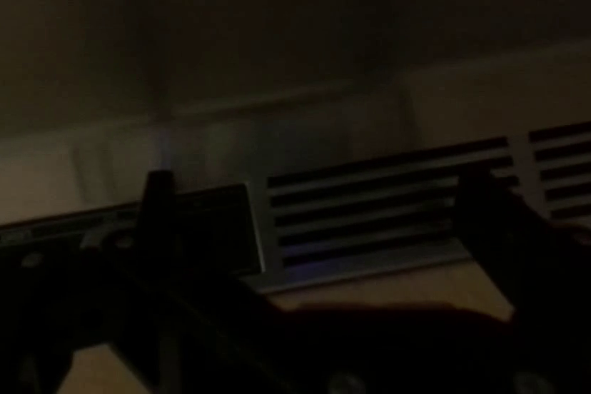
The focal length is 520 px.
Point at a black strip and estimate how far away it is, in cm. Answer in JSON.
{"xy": [465, 148], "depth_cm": 17.4}
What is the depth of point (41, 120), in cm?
16.9
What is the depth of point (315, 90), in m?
0.174
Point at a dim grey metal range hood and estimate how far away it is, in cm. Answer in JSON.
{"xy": [345, 153], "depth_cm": 17.4}
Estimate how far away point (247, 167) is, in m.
0.174
